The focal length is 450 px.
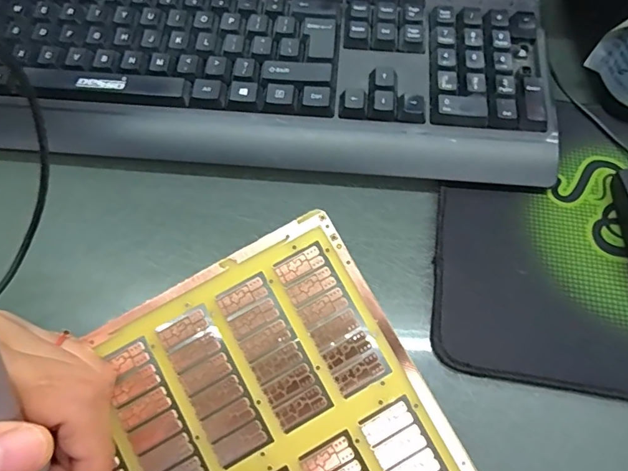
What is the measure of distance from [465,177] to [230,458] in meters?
0.215

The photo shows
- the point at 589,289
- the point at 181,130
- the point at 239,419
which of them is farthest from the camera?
the point at 181,130

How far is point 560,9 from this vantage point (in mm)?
381

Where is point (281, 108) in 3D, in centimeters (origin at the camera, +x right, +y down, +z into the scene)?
(-2.2, -8.4, 29.5)

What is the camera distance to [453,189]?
0.982 ft

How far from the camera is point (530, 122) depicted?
0.290m

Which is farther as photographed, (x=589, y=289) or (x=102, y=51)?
(x=102, y=51)

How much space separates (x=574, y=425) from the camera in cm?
23.6

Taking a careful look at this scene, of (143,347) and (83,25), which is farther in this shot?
(83,25)

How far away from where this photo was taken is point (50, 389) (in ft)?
0.485

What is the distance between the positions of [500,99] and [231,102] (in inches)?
6.96

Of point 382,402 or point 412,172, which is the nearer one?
point 382,402

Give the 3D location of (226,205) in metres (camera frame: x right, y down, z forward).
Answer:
(-0.058, -0.020, 0.299)

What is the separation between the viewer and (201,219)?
29.5 centimetres

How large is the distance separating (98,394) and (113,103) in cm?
21.0

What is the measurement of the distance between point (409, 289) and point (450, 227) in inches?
2.02

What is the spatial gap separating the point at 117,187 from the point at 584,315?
0.985 ft

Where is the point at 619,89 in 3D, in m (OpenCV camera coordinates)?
(0.214, -0.103, 0.313)

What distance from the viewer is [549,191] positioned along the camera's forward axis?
29.8 cm

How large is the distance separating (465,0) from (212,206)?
23.6 cm

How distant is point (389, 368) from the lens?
0.204 meters

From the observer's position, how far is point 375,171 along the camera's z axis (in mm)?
297

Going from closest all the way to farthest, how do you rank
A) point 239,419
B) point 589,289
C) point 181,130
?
point 239,419 → point 589,289 → point 181,130
